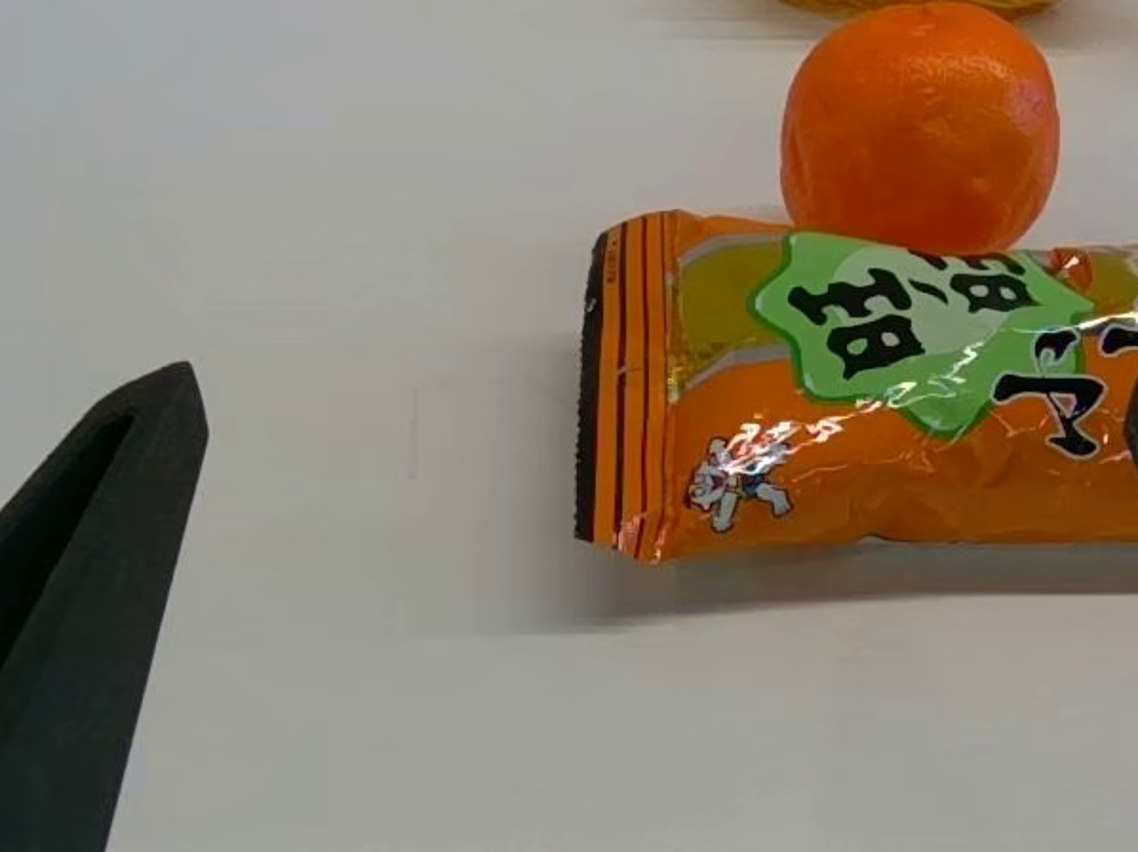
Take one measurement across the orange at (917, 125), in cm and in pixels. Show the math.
Actual span ≈ 7.3 cm
Opposite edges: (782, 118), (1060, 134)
Span in pixels = √((1060 - 782)² + (134 - 118)²) = 278 px
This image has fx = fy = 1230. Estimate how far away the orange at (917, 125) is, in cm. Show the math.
Depth = focal length × actual span / span in pixels = 1230 × 7.3 / 278 = 32.3 cm
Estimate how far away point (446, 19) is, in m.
0.512
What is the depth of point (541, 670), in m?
0.254
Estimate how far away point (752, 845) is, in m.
0.224
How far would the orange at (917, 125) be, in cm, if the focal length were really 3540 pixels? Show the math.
Depth = focal length × actual span / span in pixels = 3540 × 7.3 / 278 = 93.0 cm
